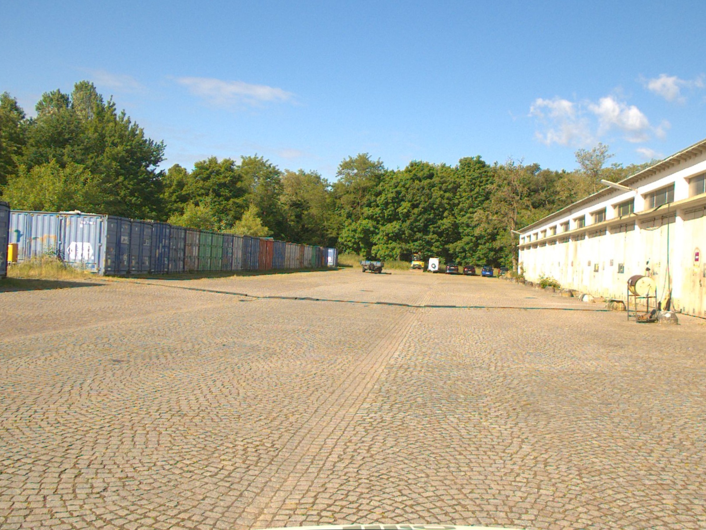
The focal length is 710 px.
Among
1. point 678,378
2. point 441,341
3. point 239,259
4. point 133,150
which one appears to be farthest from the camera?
point 133,150

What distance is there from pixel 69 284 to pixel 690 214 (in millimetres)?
22362

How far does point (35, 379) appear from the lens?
760cm

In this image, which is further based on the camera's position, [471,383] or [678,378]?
[678,378]

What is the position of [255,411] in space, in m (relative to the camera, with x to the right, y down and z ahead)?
(-0.95, 1.35, 6.92)

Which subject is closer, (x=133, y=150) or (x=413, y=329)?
(x=413, y=329)

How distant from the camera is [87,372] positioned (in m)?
8.22

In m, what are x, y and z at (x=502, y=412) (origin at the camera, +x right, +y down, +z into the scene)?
(1.56, 1.46, 7.39)

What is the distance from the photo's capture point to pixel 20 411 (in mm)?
6249

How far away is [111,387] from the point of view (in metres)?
7.46

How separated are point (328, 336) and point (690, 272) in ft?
56.4

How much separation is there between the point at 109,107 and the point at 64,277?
54.3 meters

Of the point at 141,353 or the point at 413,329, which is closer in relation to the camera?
the point at 141,353

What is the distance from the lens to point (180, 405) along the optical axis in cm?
688

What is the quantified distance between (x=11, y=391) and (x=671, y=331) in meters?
15.8

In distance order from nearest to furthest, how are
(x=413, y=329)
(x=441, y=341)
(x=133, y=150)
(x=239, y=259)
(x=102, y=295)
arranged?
(x=441, y=341), (x=413, y=329), (x=102, y=295), (x=239, y=259), (x=133, y=150)

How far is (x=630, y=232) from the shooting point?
34.3m

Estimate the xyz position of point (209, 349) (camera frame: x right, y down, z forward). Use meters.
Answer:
(-2.18, 1.23, 10.88)

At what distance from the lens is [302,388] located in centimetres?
834

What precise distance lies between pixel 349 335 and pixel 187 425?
857 centimetres

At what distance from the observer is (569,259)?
50.3 metres

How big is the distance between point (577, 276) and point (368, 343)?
123 feet

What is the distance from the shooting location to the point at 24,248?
31511 millimetres
